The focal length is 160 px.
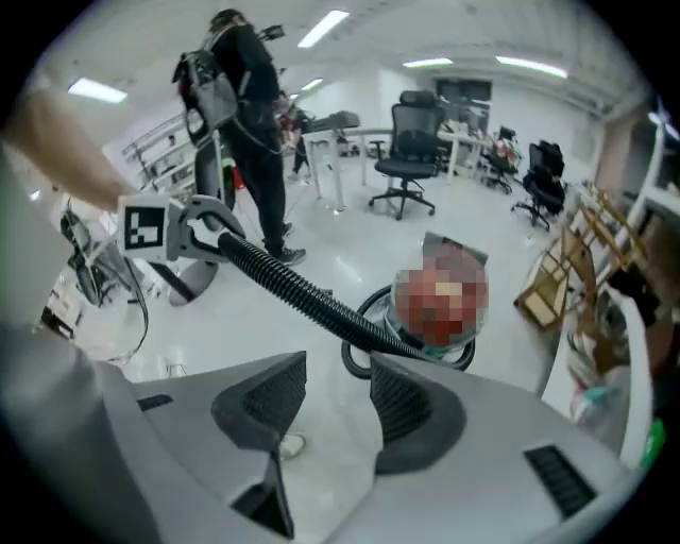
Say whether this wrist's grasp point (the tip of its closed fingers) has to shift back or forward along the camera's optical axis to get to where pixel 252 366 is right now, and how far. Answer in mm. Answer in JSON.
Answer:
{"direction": "back", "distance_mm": 26}

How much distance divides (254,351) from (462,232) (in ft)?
5.85

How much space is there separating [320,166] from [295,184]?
3.786 ft

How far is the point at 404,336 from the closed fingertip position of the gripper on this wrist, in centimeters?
41.7

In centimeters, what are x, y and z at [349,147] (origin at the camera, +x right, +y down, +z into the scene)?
(28.6, -358.0, 371.3)

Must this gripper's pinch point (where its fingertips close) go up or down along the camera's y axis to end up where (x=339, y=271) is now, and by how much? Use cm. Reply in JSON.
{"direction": "up", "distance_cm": 9.1}

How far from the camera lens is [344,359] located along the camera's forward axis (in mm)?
525

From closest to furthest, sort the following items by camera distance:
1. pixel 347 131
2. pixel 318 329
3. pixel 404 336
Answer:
pixel 404 336
pixel 318 329
pixel 347 131

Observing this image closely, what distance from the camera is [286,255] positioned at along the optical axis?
109.5 centimetres

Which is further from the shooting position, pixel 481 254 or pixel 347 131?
pixel 347 131

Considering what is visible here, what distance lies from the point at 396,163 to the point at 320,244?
3.382 feet

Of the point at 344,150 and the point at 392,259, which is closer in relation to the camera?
the point at 392,259

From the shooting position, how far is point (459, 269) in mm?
388

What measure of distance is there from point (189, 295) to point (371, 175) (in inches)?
110.60

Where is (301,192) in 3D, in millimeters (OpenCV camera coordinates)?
(-515, -1168, 2043)

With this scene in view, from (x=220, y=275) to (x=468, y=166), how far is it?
405.2 centimetres

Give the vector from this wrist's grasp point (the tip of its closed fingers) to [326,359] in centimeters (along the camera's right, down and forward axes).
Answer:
(-4.7, 31.8, 57.7)

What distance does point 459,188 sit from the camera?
1887 millimetres

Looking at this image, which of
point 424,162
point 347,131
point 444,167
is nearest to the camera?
point 347,131

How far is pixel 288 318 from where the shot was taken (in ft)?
2.74

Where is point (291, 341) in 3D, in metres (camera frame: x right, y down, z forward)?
(-0.231, 0.316, 0.749)

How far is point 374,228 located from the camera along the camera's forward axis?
130.6 centimetres

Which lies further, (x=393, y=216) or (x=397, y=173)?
(x=393, y=216)

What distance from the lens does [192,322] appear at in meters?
0.84

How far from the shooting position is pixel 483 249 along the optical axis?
1.04 m

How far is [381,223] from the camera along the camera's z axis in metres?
1.35

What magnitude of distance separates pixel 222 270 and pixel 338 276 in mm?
953
